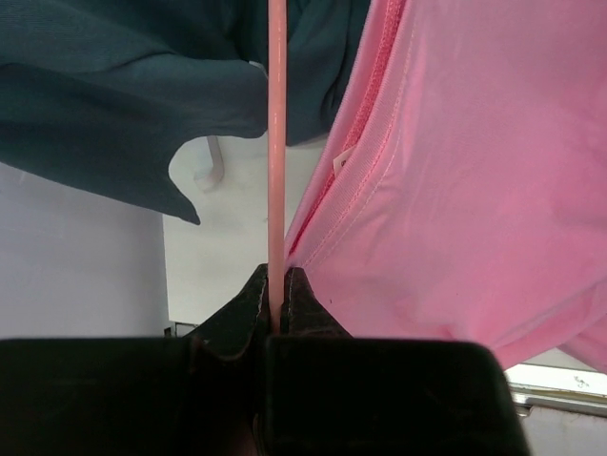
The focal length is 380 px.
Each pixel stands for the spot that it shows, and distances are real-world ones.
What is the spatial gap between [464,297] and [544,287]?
0.059m

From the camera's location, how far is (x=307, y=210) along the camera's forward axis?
14.8 centimetres

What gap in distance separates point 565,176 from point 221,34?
0.267 metres

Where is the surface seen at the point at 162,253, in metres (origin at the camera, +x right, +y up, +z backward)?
(-0.189, -0.034, -0.497)

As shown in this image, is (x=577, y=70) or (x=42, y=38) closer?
(x=42, y=38)

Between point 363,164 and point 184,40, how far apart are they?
0.572ft

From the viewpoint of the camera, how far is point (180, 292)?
49.0 centimetres

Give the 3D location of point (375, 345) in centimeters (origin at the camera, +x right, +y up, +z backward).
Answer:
(0.7, -1.1, -3.4)

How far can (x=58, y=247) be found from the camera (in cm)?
39.6

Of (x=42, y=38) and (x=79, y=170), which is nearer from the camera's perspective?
(x=42, y=38)

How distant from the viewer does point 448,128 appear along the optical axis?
230 mm

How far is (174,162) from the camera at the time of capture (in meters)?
0.471

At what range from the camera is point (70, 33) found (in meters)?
0.178

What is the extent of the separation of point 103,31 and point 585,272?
33.6cm

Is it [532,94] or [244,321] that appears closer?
[244,321]

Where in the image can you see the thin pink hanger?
[276,142]

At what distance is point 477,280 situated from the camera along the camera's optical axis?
0.258 meters

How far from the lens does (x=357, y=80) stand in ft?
0.520
